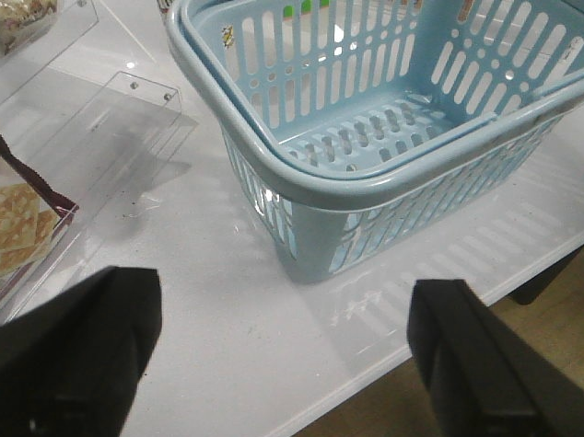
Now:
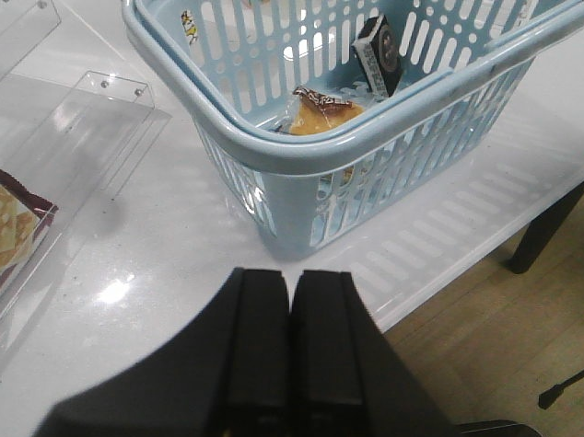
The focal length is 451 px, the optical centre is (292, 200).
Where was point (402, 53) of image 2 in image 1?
[434, 81]
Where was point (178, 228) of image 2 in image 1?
[196, 239]
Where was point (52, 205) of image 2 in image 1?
[74, 205]
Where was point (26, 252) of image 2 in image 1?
[44, 250]
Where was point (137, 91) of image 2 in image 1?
[166, 96]
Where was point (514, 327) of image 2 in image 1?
hidden
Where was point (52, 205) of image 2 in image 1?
[75, 205]
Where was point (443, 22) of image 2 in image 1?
[480, 56]
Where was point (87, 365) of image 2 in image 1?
hidden
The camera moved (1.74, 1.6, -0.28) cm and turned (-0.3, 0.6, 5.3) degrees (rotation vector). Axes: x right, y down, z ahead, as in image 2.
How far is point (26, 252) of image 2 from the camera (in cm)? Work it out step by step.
Match in image 1: (44, 250)
Lens distortion: small
Without the rotation = (44, 250) rotated by (0.3, -0.6, -5.3) degrees = (44, 271)
Parallax in y = 271 - 252 = 19 px
Pixels from centre = 271 - 200 = 71 px
Depth = (focal length * move down - pixels from centre * move ahead) / parallax = (451 * 1.6 - 71 * (-0.28)) / 19 = (721.6 - (-19.88)) / 19 = 741.48 / 19 = 39.0 cm
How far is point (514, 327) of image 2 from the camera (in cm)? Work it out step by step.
Match in image 1: hidden, so can't triangulate
Estimated depth: about 116.3 cm
